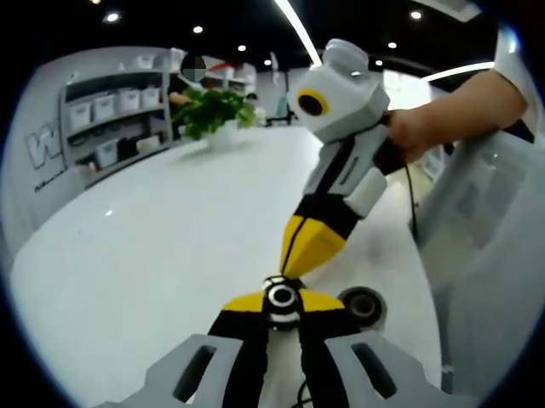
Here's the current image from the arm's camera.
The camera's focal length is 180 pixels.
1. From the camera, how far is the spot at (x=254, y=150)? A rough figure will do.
Roughly 68 cm.
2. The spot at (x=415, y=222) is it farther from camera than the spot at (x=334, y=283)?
yes
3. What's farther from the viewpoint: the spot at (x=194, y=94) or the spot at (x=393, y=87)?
The farther one is the spot at (x=393, y=87).
